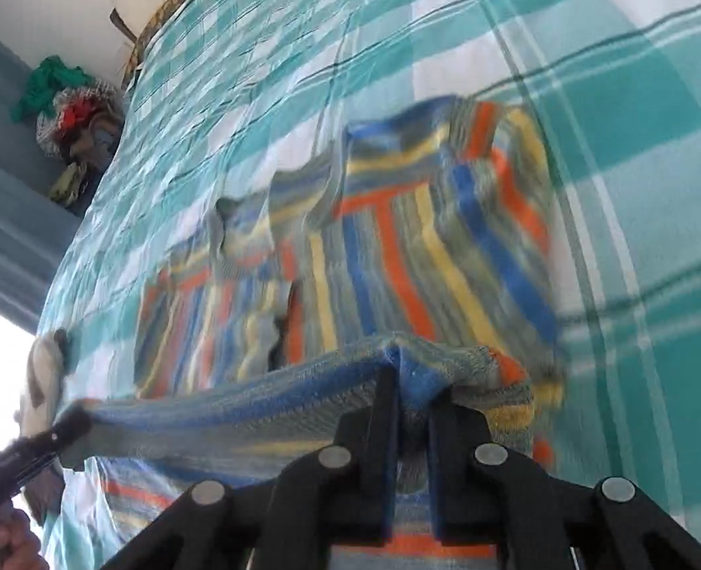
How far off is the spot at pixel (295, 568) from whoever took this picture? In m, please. Approx. 0.050 meters
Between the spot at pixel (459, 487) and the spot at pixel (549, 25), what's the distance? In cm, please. Approx. 30.7 centimeters
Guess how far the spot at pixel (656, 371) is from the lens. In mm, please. Approx. 122 millimeters
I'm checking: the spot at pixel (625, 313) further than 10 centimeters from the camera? Yes
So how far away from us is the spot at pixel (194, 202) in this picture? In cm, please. Approx. 47.7 centimeters
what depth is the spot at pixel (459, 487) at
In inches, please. Approx. 2.7 inches
